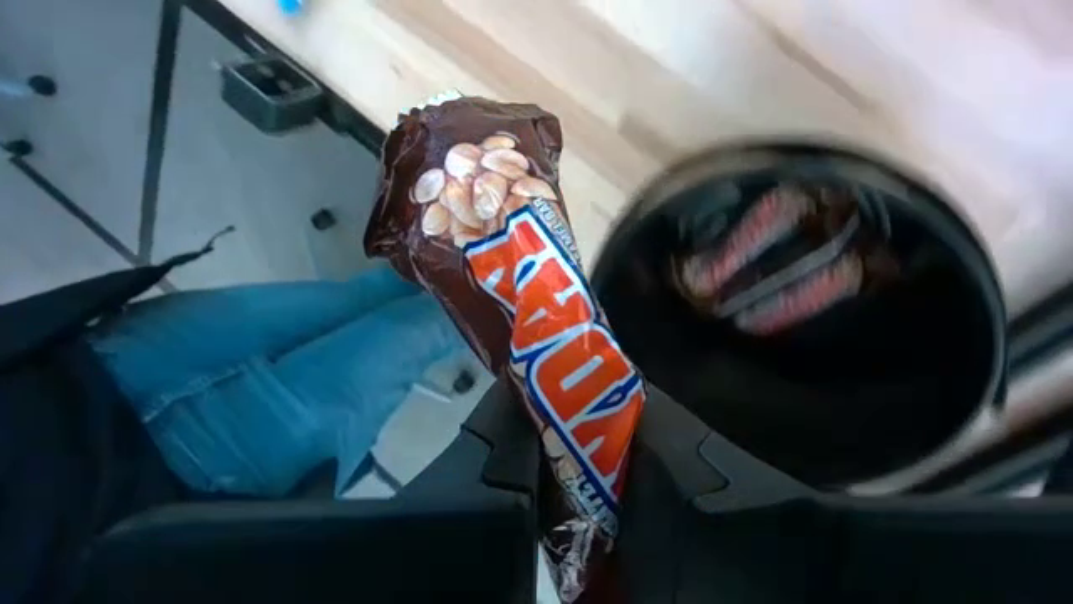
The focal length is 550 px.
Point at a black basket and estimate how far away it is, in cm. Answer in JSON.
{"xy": [805, 336], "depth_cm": 28.6}
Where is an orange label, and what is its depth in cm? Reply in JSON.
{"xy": [522, 287], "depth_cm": 8.1}
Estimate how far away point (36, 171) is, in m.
2.209
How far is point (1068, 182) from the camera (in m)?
0.240
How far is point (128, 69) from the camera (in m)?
1.706
